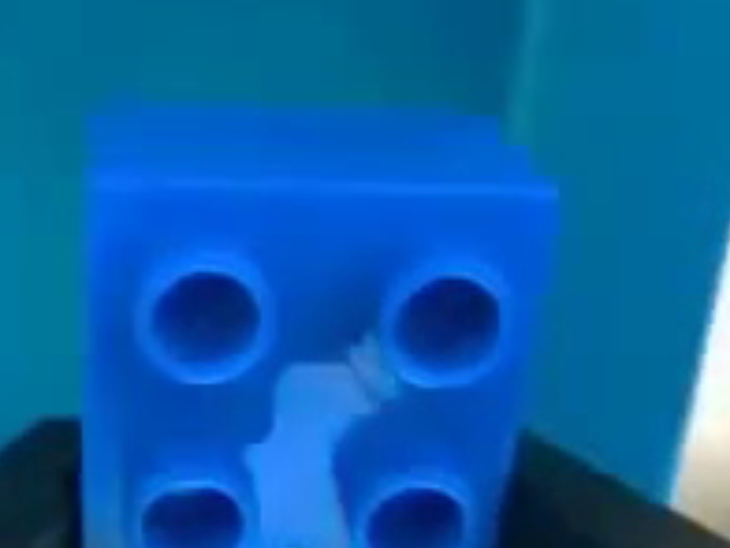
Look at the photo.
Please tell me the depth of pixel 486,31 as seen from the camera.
Pixel 486,31 is at a depth of 0.183 meters.
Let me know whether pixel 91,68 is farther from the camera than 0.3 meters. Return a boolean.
False
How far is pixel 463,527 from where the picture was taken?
The image puts pixel 463,527 at a depth of 0.088 meters.
